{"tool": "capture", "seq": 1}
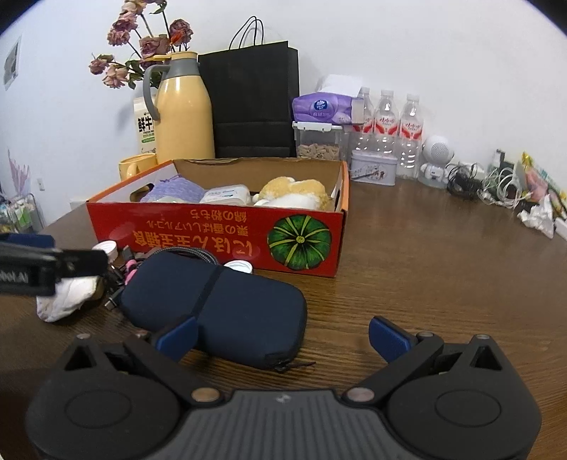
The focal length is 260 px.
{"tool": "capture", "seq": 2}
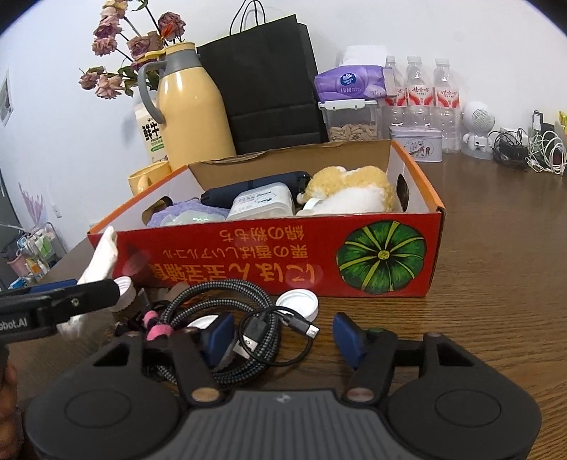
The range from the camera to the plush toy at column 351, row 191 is 22.5 cm.
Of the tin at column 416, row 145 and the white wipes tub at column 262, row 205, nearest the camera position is the white wipes tub.
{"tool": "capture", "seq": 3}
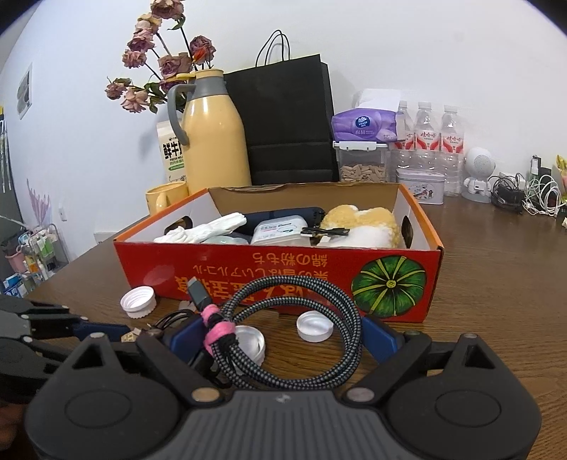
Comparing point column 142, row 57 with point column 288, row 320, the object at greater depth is point column 142, row 57.
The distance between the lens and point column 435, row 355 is 7.9 cm.
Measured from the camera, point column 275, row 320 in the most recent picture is 22.9 cm away.
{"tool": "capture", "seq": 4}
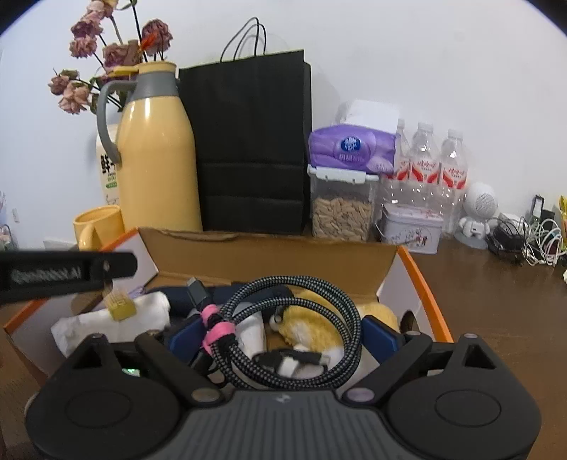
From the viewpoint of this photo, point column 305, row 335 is 17.2 cm away.
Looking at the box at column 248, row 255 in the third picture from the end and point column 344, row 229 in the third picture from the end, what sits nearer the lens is point column 344, row 229 in the third picture from the end.
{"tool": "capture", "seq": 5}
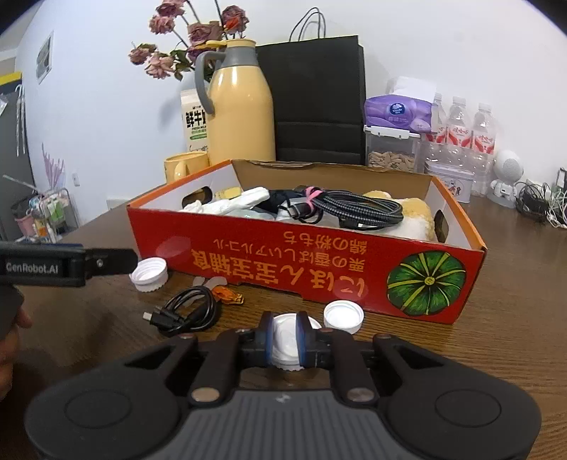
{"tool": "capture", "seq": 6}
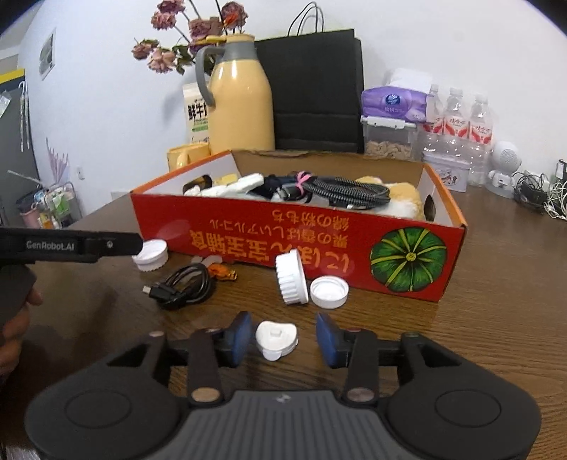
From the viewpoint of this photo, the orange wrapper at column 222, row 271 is 22.7 cm away.
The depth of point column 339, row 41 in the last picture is 40.1 cm.
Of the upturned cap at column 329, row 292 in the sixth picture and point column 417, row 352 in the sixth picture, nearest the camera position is point column 417, row 352 in the sixth picture.
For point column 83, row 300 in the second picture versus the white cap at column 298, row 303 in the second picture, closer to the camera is point column 83, row 300 in the second picture.
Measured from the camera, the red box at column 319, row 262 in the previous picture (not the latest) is 19.1 cm away.
